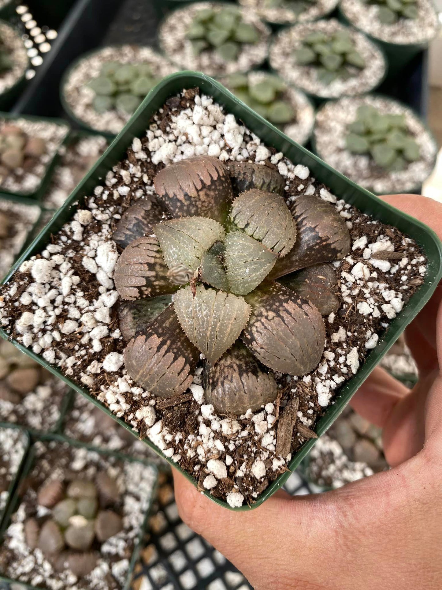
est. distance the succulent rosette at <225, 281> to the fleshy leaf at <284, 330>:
1.9 centimeters
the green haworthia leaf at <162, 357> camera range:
13.3 centimeters
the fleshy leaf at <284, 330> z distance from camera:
12.6 centimeters
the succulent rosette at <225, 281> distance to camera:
13.2 centimeters
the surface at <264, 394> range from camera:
13.4 centimeters
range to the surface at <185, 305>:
12.9 centimeters
